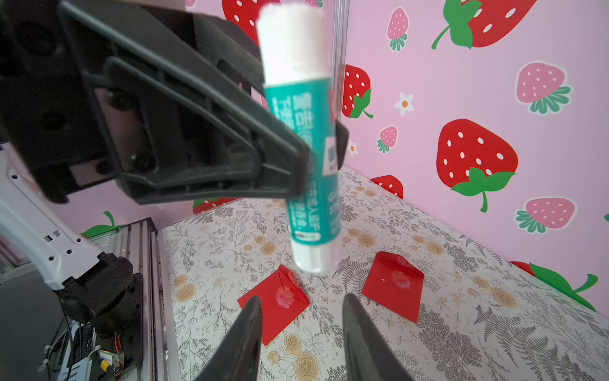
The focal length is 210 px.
Measured left/right from the fingertips, the small white cap seen at column 288, row 25 sits 0.4cm to the left.
Horizontally, the red envelope seen at column 394, row 282 is offset from the gripper to the right.
In the pointing direction, the distance still to close between the jaws and the red envelope seen at column 394, row 282 is 26.5cm.
